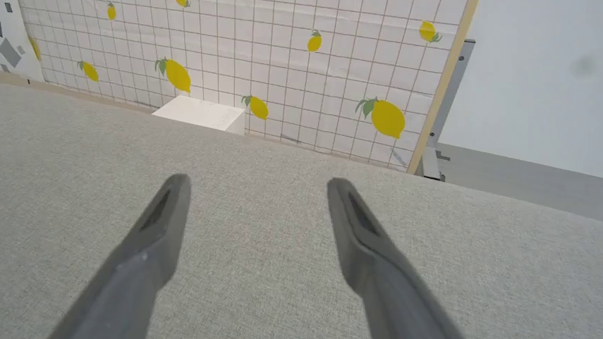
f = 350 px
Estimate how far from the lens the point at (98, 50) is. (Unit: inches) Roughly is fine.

39 in

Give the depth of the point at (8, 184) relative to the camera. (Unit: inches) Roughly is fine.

11 in

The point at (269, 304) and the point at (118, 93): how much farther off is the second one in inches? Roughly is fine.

33 in

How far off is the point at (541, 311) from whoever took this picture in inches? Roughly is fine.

11 in

